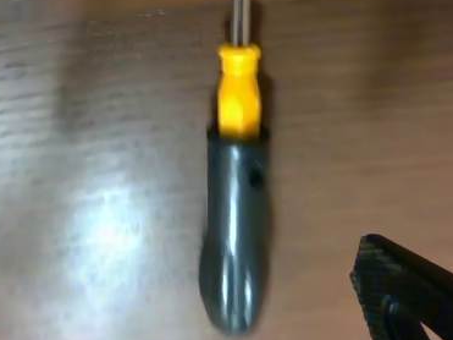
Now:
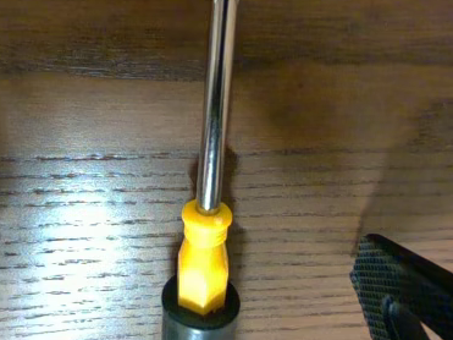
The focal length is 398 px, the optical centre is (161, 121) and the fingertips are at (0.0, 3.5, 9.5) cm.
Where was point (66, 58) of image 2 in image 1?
out of view
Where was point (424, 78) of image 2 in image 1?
out of view
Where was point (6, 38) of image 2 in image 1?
out of view
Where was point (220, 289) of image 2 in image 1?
[254, 115]
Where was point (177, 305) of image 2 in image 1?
[219, 134]
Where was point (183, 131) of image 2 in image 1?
out of view
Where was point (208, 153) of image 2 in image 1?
out of view
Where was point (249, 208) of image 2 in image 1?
[275, 57]
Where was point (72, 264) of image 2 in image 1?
[130, 120]
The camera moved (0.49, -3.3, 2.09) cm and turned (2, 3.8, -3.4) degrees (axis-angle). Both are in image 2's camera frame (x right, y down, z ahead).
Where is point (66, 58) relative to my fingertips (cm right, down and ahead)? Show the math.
In image 1: out of view, so can't triangulate
Depth: about 7.9 cm
Right of the camera = (x - centre x) * depth / focal length = (66 - 161) * 7.9 / 398 = -1.9 cm
Down from the camera = (y - centre y) * depth / focal length = (58 - 121) * 7.9 / 398 = -1.3 cm
Offset = (right, down, depth) - fingertips = (-1.9, -1.3, 7.9) - (0.0, 3.5, 9.5) = (-1.9, -4.8, -1.6) cm
Would the fingertips close on that exact spot? no
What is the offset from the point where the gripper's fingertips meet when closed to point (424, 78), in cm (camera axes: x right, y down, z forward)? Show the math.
In image 1: out of view, so can't triangulate
Depth: about 8.2 cm
Right of the camera = (x - centre x) * depth / focal length = (424 - 161) * 8.2 / 398 = 5.4 cm
Down from the camera = (y - centre y) * depth / focal length = (78 - 121) * 8.2 / 398 = -0.9 cm
Offset = (right, down, depth) - fingertips = (5.4, -0.9, 8.2) - (0.0, 3.5, 9.5) = (5.4, -4.4, -1.3) cm
Would the fingertips close on that exact spot? no
